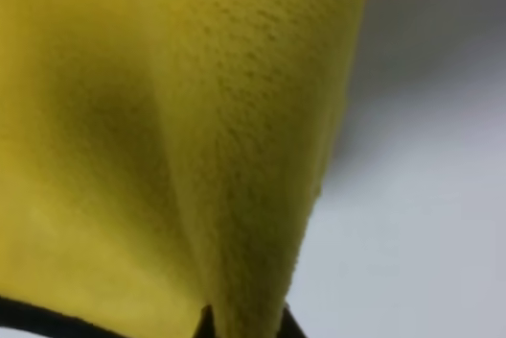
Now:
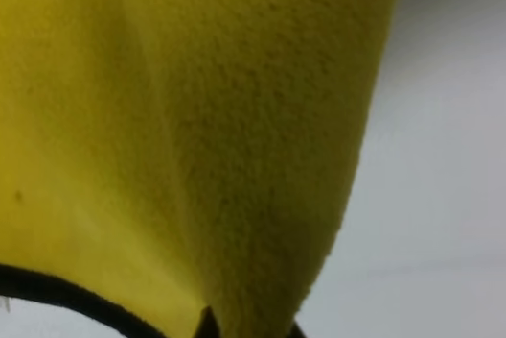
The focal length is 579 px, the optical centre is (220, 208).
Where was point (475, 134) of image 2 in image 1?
out of view
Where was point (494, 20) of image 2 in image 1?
out of view
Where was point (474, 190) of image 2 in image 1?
out of view
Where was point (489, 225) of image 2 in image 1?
out of view
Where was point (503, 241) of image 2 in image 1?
out of view
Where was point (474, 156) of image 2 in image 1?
out of view
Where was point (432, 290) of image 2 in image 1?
out of view
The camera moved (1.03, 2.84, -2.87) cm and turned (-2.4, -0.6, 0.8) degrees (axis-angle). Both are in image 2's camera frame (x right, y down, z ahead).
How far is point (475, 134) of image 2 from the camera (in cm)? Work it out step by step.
Match in image 1: out of view, so can't triangulate
Depth ≈ 21.7 cm
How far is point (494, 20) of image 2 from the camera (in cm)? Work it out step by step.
Match in image 1: out of view, so can't triangulate
Depth ≈ 20.2 cm
